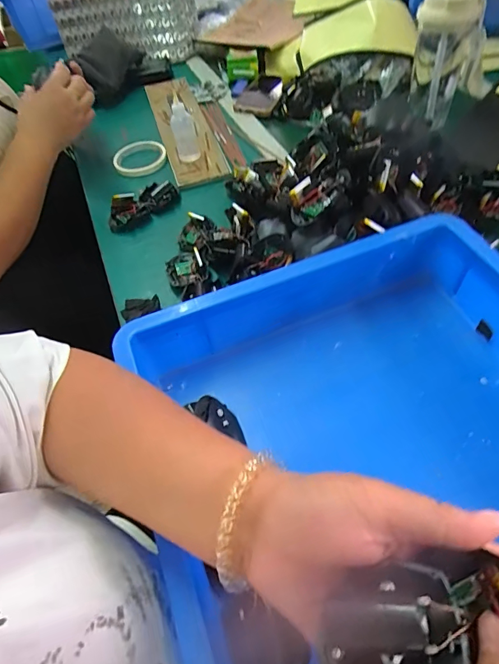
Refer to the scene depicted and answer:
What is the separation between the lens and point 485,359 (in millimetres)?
415

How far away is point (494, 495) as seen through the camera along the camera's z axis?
34.5 cm

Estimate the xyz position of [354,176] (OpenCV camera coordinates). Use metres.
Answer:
(0.123, -0.182, 0.479)

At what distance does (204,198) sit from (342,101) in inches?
13.58

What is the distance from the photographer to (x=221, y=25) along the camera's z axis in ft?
3.459

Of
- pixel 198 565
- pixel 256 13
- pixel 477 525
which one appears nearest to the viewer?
pixel 477 525

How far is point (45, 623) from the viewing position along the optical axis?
18.3cm

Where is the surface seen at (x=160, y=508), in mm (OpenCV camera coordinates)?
(-52, 103, 242)

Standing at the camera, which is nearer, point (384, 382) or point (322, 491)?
point (322, 491)

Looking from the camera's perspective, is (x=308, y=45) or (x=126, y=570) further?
(x=308, y=45)

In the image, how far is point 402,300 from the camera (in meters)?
0.466

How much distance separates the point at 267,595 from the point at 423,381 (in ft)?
0.927

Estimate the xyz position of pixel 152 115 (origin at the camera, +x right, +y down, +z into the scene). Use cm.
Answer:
(-20.2, -45.3, 86.1)

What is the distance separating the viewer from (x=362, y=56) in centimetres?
77.6

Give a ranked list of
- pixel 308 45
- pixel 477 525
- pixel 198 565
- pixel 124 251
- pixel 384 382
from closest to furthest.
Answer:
1. pixel 477 525
2. pixel 198 565
3. pixel 384 382
4. pixel 124 251
5. pixel 308 45

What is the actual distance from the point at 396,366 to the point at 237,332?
171mm

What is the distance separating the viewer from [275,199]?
1.621ft

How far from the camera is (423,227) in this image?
43.0 cm

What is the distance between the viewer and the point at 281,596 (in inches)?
7.79

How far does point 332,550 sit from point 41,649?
0.137 metres

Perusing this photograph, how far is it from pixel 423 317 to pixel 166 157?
512mm

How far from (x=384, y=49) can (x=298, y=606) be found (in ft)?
3.057
